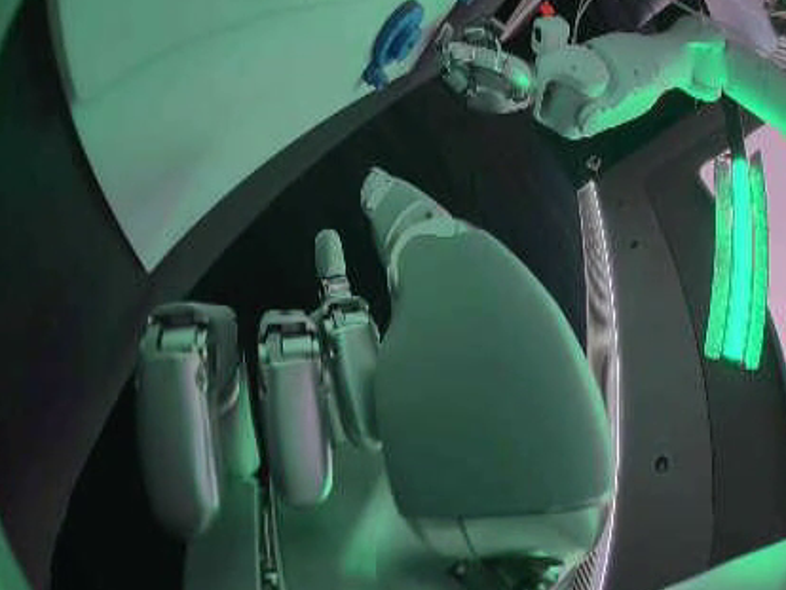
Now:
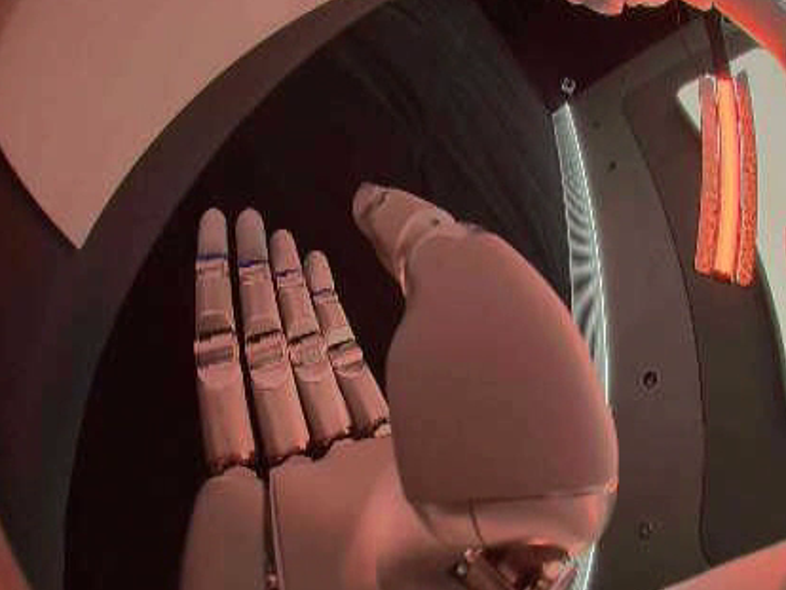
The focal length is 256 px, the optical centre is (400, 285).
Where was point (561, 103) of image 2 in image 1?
[586, 180]
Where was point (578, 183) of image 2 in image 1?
[599, 258]
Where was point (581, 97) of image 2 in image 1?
[607, 174]
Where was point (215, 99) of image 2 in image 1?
[273, 168]
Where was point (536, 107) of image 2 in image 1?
[562, 184]
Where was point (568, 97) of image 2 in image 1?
[593, 174]
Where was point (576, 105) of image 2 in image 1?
[601, 182]
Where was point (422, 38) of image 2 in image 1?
[456, 113]
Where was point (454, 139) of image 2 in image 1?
[481, 213]
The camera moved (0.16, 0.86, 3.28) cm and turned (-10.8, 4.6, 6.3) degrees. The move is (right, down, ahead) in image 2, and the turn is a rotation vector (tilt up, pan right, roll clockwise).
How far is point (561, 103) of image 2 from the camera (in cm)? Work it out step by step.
In image 1: (586, 180)
Lens distortion: too large to triangulate
Depth by eye ≈ 202.4 cm
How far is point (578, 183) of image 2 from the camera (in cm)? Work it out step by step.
In image 1: (599, 258)
Lens distortion: too large to triangulate
Depth by eye ≈ 172.1 cm
